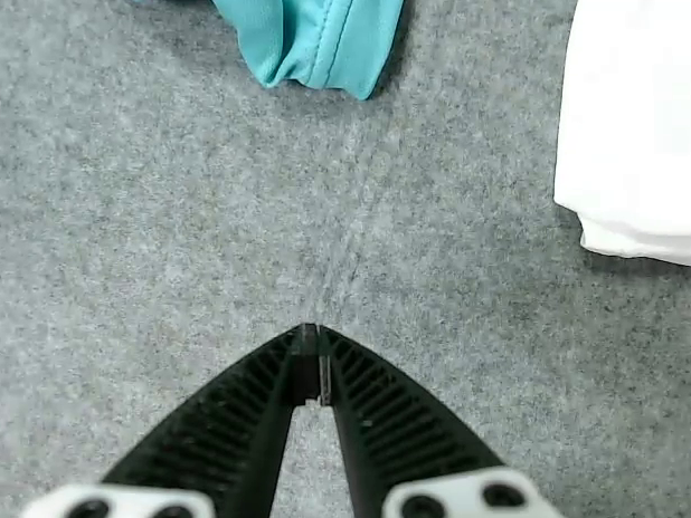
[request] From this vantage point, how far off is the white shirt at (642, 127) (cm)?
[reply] 19.3 centimetres
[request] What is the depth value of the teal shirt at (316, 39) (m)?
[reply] 0.180 metres
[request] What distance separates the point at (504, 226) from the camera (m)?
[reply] 0.201 metres
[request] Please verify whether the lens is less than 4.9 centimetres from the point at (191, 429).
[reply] No
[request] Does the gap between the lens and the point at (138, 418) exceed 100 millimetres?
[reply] Yes
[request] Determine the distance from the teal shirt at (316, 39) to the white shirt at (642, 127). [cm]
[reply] 12.6 centimetres
